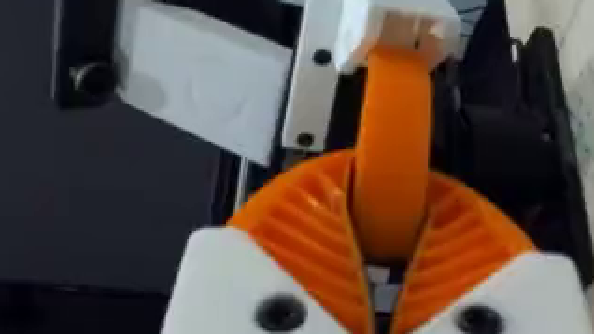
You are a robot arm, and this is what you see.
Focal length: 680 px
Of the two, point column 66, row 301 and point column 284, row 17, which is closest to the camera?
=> point column 284, row 17
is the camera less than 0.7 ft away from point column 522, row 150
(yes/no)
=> No.
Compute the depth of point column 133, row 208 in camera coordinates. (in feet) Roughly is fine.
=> 7
